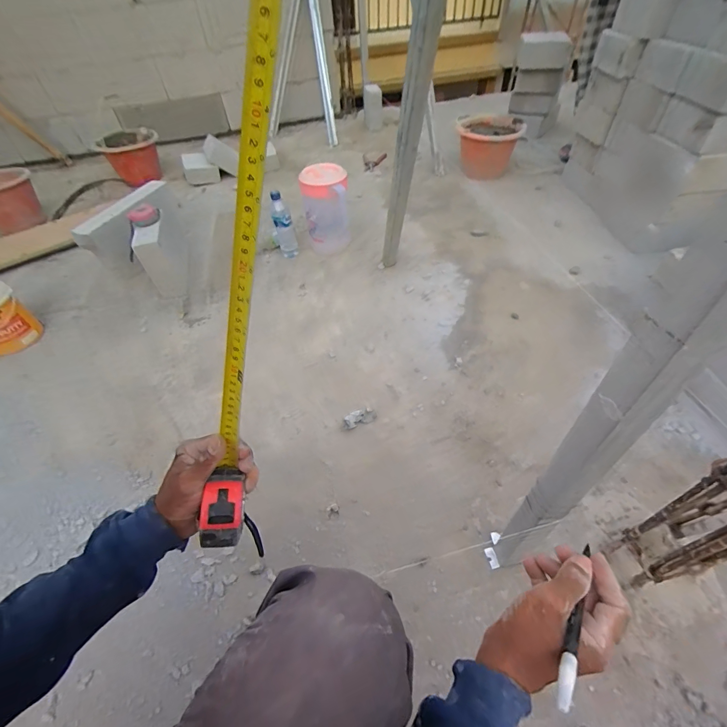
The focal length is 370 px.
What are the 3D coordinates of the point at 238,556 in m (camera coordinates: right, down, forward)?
(-0.232, 0.357, 0.688)

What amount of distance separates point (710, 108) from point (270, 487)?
161.7 centimetres

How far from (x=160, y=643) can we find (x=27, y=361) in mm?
978

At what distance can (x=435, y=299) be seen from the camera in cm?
116.5

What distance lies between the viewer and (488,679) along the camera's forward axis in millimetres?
302

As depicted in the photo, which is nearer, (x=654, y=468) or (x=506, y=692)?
(x=506, y=692)

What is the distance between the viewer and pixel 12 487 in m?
0.823

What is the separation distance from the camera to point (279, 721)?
0.783 ft

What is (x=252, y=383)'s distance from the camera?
967 mm

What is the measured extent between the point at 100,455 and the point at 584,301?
4.410 feet

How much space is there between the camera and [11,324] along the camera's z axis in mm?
1089

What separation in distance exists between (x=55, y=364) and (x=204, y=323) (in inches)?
17.62

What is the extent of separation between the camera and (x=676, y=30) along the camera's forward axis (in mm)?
1099

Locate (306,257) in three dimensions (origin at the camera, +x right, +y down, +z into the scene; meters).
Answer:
(-0.215, -0.402, 1.404)

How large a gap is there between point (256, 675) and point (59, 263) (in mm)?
1784

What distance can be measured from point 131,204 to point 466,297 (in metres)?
1.172

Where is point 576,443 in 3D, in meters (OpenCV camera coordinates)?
(0.209, 0.079, 0.364)

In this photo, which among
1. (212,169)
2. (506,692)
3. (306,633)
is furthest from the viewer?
(212,169)

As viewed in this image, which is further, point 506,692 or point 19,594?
point 19,594

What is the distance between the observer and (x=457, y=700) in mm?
303

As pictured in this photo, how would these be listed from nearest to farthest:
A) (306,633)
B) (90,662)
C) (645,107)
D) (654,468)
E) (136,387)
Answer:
(306,633), (90,662), (654,468), (136,387), (645,107)

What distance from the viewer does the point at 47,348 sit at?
3.831 feet

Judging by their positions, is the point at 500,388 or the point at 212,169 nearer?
the point at 500,388
